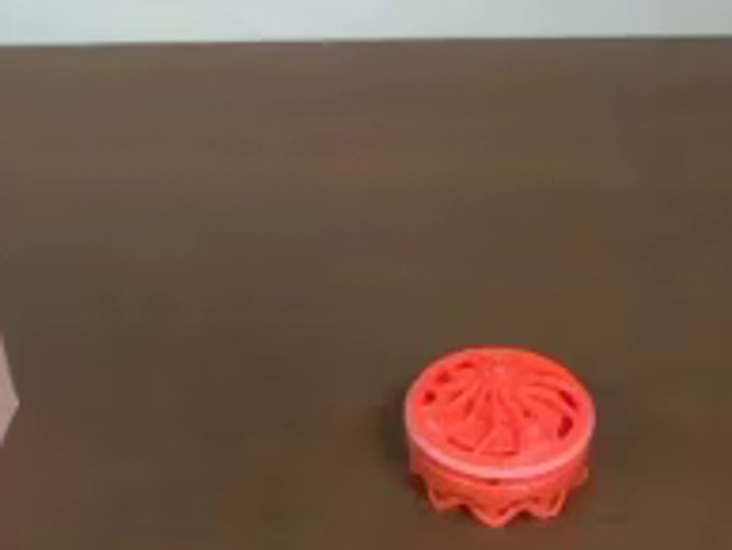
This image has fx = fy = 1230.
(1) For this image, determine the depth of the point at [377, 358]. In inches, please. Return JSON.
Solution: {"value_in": 15.9}
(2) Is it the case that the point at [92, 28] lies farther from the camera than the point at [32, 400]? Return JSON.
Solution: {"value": true}
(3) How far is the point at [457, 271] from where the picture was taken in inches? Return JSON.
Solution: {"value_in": 17.5}
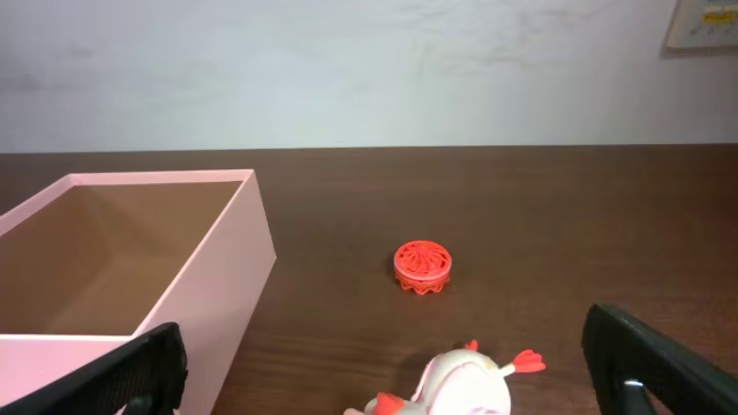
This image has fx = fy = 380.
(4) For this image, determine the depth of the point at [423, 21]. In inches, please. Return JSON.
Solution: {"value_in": 20.5}
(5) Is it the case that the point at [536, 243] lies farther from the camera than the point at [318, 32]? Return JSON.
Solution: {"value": false}
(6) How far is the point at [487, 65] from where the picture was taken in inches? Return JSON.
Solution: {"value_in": 21.3}
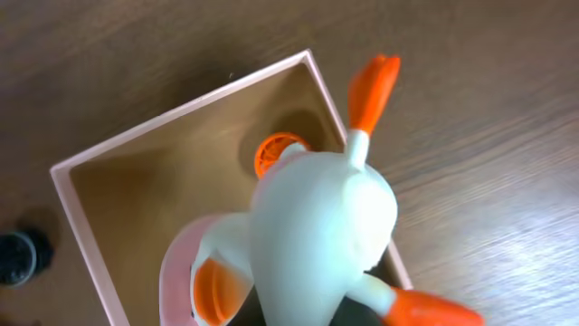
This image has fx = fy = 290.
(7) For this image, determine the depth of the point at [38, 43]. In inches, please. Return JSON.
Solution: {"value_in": 12.3}
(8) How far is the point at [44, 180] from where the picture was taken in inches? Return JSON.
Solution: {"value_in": 12.2}
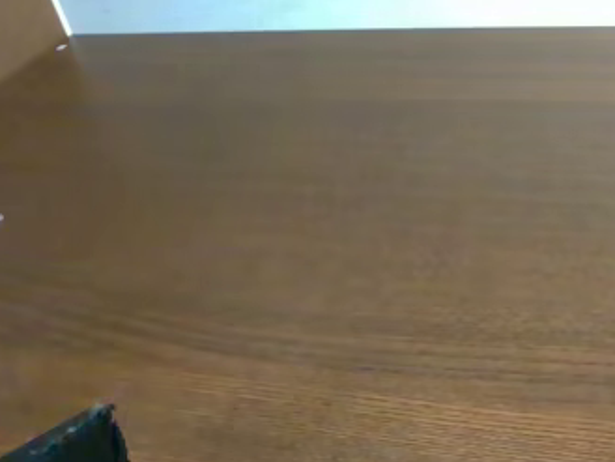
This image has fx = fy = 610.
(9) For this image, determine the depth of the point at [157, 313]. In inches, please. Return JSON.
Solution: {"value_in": 14.0}
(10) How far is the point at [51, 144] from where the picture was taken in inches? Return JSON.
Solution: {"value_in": 21.2}
